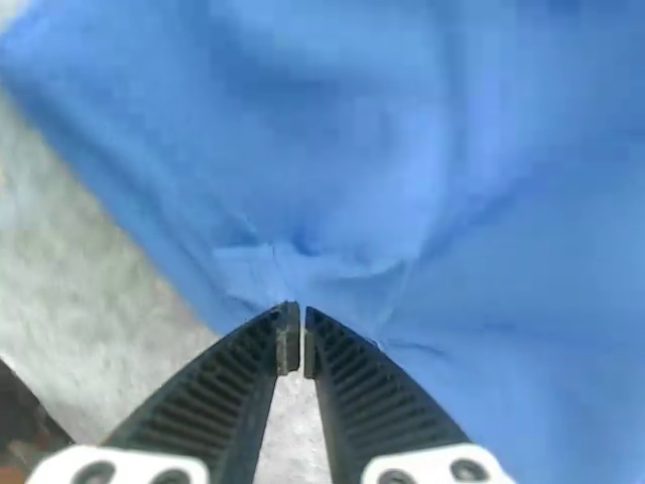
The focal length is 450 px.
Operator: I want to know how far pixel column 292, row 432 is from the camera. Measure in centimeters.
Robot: About 19.8 centimeters from the camera.
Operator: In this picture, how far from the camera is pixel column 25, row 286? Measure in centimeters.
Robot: About 16.3 centimeters from the camera.
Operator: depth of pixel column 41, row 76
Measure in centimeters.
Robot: 11.7 centimeters.
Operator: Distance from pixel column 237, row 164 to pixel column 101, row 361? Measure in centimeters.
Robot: Approximately 10.7 centimeters.
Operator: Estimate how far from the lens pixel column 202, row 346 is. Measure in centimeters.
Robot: Estimated at 17.3 centimeters.
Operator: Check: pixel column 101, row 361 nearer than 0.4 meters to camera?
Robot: yes
